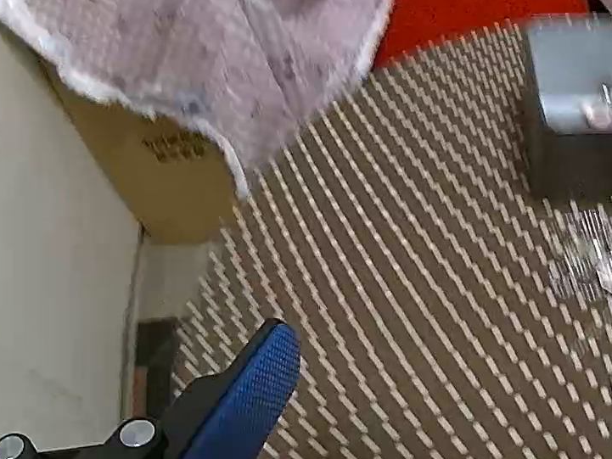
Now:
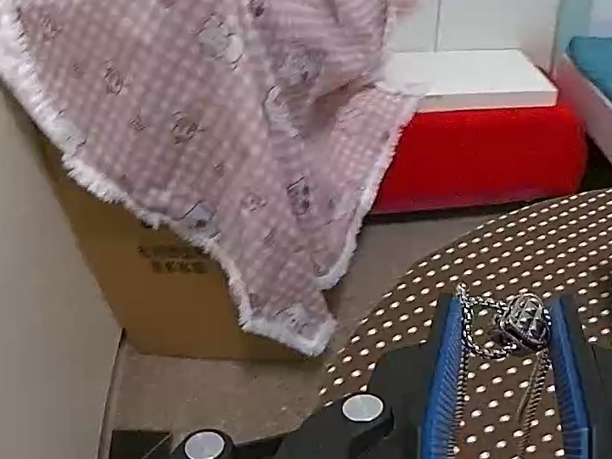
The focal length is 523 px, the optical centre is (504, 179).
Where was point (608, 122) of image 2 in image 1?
out of view
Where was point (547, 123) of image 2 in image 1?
out of view
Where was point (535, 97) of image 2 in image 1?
out of view
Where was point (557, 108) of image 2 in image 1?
out of view
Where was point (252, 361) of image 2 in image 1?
hidden
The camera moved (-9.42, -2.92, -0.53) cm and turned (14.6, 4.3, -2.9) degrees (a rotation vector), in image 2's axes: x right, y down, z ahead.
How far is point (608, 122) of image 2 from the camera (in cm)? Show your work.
In image 1: out of view, so can't triangulate
Depth by eye ≈ 134.8 cm
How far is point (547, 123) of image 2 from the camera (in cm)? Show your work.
In image 1: out of view, so can't triangulate
Depth by eye ≈ 137.0 cm
